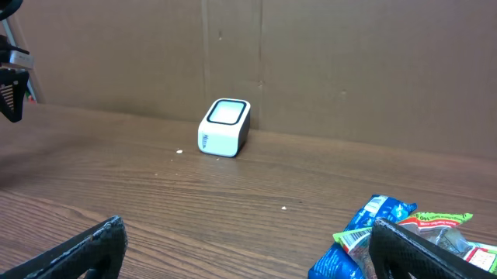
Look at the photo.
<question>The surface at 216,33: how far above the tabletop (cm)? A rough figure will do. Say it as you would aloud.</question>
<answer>twenty-three centimetres</answer>
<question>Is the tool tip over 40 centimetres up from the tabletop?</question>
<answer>no</answer>
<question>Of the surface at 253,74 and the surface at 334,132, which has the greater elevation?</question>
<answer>the surface at 253,74</answer>
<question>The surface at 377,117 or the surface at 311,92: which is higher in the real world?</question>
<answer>the surface at 311,92</answer>
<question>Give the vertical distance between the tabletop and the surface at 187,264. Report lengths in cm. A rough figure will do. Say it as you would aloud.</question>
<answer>zero centimetres</answer>
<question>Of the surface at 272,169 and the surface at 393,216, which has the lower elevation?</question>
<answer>the surface at 272,169</answer>
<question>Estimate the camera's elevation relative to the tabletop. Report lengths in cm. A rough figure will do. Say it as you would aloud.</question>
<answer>twenty-six centimetres</answer>
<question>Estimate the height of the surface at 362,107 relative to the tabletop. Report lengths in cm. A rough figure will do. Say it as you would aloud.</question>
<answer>eight centimetres</answer>
